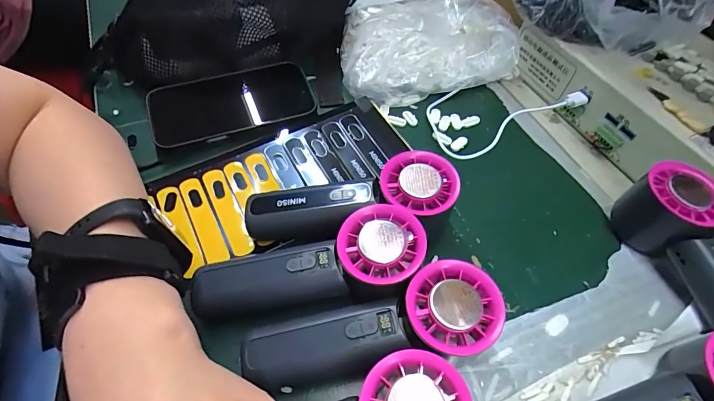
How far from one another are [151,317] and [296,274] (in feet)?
0.32

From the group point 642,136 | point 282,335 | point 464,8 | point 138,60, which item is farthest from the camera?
point 464,8

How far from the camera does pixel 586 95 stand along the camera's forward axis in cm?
37.1

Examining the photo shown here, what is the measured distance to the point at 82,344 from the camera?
163 mm

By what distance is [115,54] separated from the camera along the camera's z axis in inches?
15.53

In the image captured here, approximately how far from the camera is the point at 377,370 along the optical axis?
20.9cm

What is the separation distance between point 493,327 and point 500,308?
0.040 feet

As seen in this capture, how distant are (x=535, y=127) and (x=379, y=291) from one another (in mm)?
244

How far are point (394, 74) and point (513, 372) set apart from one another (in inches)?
11.35

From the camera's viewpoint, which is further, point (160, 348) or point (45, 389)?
point (45, 389)

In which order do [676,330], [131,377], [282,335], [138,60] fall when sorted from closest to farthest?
[131,377] → [282,335] → [676,330] → [138,60]

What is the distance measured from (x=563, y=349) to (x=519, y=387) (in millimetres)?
43

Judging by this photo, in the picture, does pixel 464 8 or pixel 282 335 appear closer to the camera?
pixel 282 335

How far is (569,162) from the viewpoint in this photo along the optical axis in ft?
1.21

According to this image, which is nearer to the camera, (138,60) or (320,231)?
(320,231)

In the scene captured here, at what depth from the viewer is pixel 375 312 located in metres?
0.24

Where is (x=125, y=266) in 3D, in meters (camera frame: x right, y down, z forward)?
(-0.111, 0.032, 0.186)

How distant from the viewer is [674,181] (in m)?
0.29

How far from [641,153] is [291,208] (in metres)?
0.31

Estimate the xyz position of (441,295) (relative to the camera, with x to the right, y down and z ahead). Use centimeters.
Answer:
(5.1, 5.7, 23.3)

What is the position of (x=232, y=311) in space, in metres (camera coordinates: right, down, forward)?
(-0.084, 0.075, 0.262)

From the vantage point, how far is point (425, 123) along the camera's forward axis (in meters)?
0.39

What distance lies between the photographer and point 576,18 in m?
0.36
